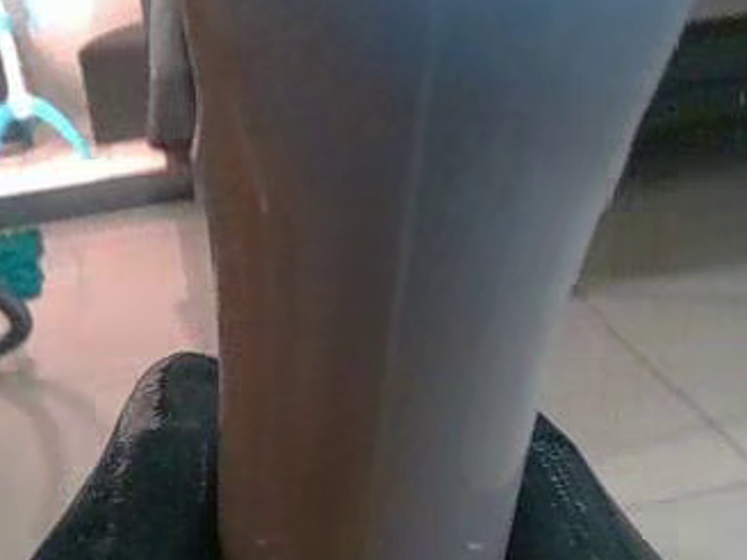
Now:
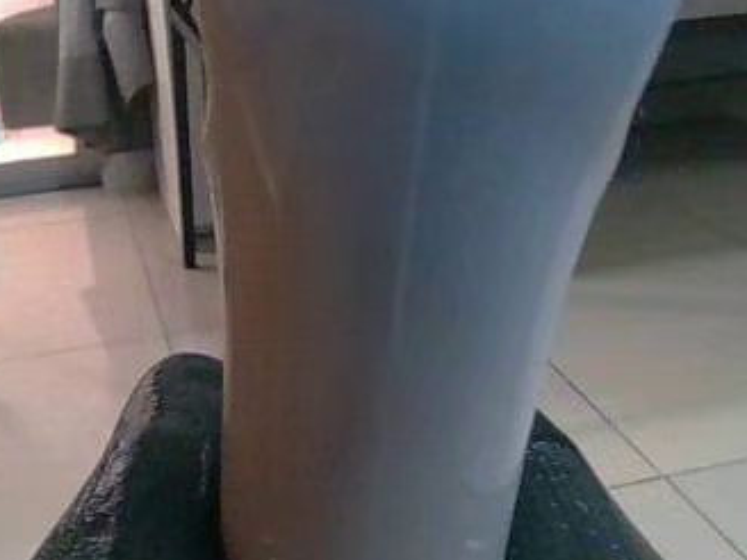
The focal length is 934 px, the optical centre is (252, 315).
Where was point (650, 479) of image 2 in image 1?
out of view
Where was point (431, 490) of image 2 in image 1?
on the gripper
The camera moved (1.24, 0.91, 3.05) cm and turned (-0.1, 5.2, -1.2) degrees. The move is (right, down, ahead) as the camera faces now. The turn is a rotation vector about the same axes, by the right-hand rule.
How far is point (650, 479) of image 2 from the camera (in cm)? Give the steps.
Same point in image 1: out of view, so can't triangulate
Depth by eye ≈ 106.2 cm
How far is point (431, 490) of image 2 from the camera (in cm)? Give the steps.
Same point in image 1: it moves with the camera, so can't triangulate
Depth by eye ≈ 5.5 cm
